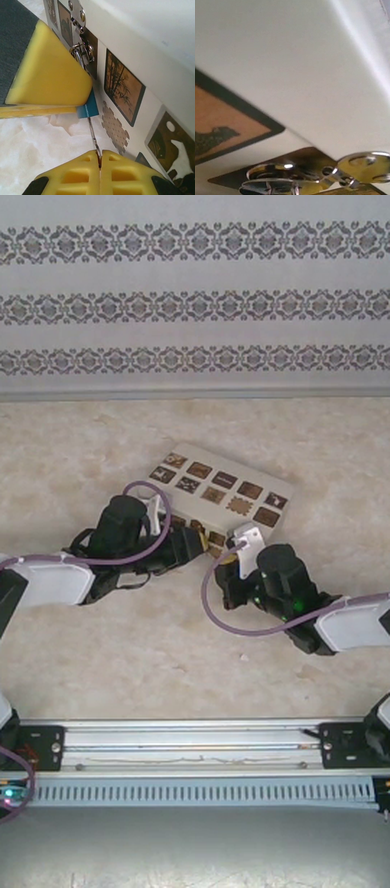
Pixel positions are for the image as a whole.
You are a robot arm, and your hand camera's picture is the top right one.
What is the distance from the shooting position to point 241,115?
0.048 m

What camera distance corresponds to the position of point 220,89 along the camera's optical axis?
42mm

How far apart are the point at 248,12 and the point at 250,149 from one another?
3.3cm

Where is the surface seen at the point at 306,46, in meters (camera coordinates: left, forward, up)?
(-0.002, 0.037, 0.006)

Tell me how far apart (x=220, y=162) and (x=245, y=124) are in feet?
0.064

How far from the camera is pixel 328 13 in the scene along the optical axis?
0.034 metres

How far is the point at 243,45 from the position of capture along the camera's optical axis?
0.036m

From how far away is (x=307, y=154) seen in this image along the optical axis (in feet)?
0.198

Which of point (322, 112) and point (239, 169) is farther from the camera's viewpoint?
point (239, 169)

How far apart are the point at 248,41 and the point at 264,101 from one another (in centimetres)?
1.2

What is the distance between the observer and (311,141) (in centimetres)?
5.6

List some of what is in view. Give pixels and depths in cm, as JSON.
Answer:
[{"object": "cream box", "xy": [251, 43], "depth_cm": 3.6}]

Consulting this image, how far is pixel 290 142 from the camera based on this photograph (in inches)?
2.21

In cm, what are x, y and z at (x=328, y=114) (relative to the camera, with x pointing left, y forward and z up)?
(-0.6, 4.9, -0.3)

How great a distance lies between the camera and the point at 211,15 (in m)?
0.033

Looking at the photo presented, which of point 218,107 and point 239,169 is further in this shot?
point 239,169

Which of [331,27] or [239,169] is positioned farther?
[239,169]
